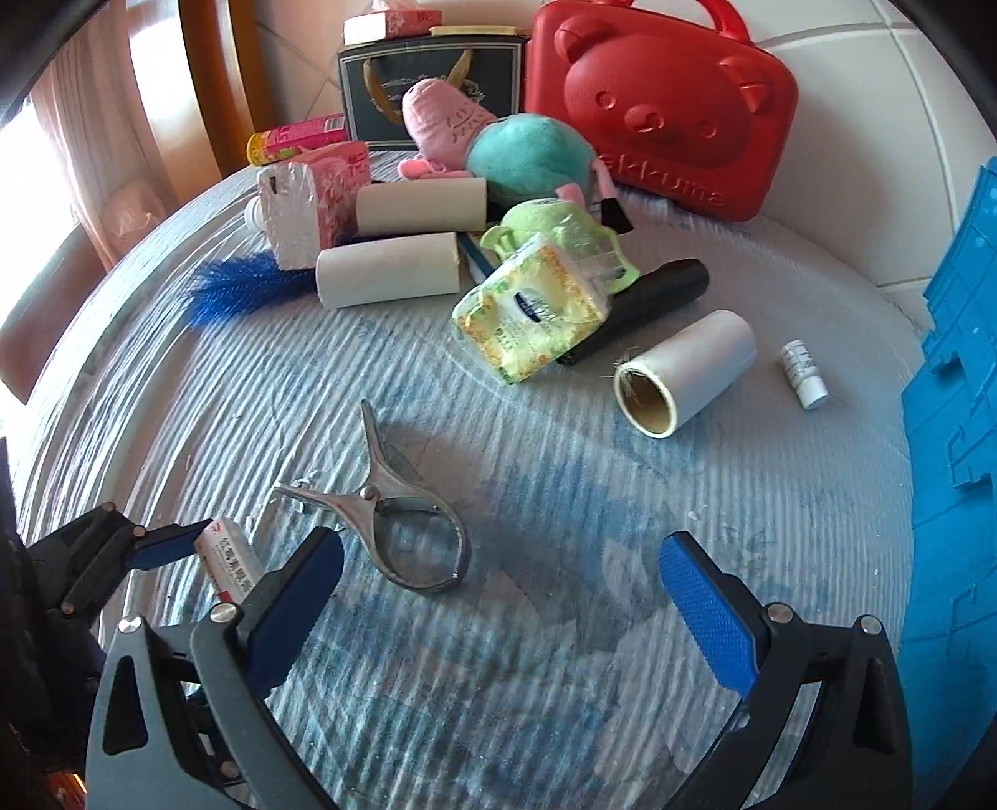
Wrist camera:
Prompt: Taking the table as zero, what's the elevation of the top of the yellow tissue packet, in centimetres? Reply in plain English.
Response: It reaches 7 cm.

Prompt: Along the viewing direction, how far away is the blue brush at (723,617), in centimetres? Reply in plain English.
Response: The camera is 7 cm from the blue brush at (723,617).

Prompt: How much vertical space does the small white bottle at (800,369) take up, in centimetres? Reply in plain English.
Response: It's 3 cm tall.

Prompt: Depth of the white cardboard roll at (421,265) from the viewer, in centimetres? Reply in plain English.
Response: I'd estimate 24 cm.

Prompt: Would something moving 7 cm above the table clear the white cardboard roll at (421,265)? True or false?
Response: true

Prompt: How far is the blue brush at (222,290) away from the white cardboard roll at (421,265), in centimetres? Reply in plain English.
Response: Estimated: 19 cm.

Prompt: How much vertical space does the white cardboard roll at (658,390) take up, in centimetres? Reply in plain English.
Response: Its top is 4 cm up.

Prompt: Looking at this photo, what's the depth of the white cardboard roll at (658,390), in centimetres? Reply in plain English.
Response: It's roughly 21 cm from the lens.

